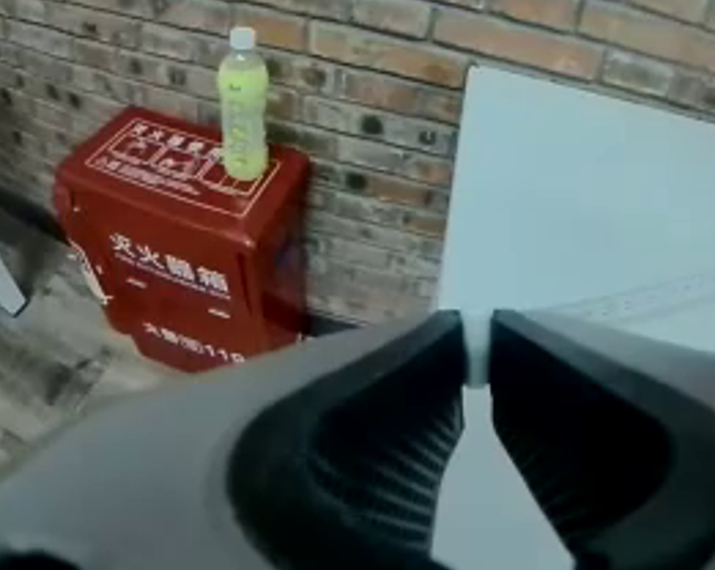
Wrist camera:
red box (x, y):
[179, 231]
farther from lens, pixel [110, 215] or pixel [86, 239]:
Pixel [86, 239].
range to pixel [354, 349]:
10 centimetres.
